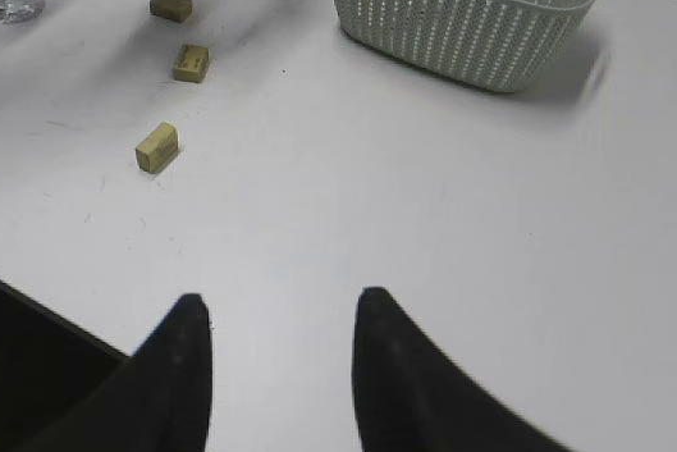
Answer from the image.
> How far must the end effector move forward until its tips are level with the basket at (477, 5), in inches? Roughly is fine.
The basket at (477, 5): 14 inches.
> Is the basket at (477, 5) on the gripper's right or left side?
My answer: right.
